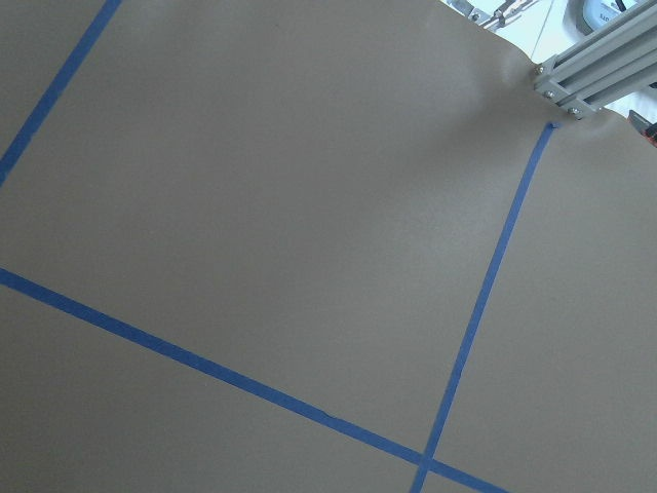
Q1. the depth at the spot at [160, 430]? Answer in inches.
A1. I'd estimate 14.0 inches.

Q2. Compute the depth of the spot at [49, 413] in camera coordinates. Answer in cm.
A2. 33.7 centimetres, roughly.

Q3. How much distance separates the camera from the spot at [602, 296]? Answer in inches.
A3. Looks like 19.0 inches.

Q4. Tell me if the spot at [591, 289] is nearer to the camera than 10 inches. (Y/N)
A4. N

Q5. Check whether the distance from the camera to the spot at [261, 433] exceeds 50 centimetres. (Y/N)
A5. N

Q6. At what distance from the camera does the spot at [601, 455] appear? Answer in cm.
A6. 46.0 centimetres from the camera.

